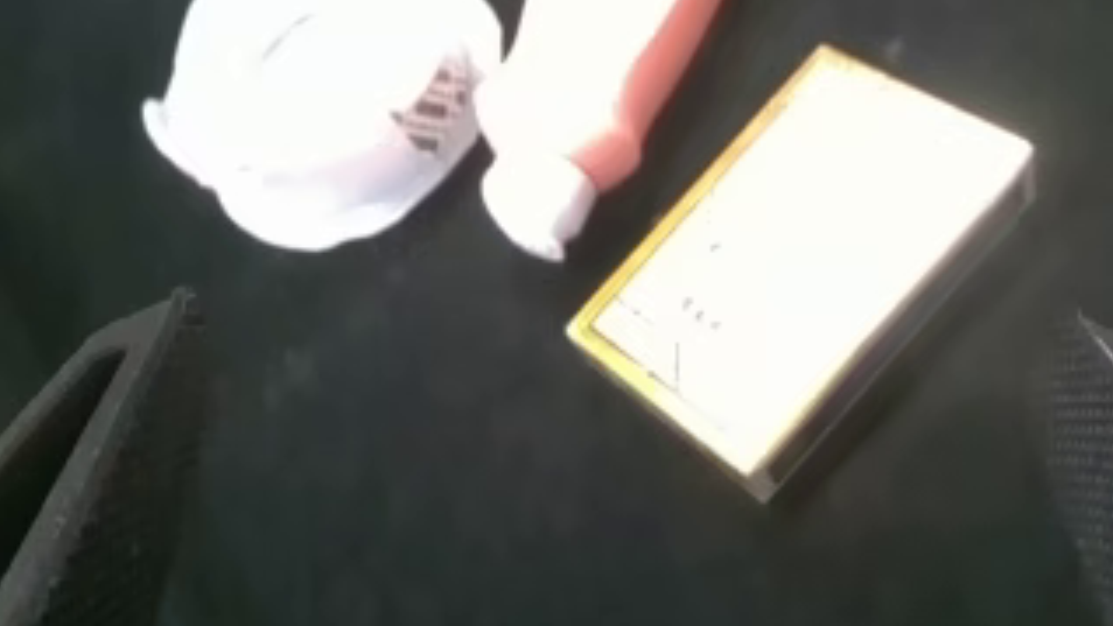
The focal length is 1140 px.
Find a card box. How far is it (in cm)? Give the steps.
Position in the image: (813, 264)
Opposite edges: (664, 417), (946, 106)
Size in the image = √((946 − 664)² + (417 − 106)²) = 420 px
Actual size ≈ 9.5 cm
Depth = focal length × actual size / size in the image = 1140 × 9.5 / 420 = 25.8 cm
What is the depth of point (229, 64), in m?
0.343
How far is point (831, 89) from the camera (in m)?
0.270
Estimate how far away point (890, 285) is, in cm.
24.6
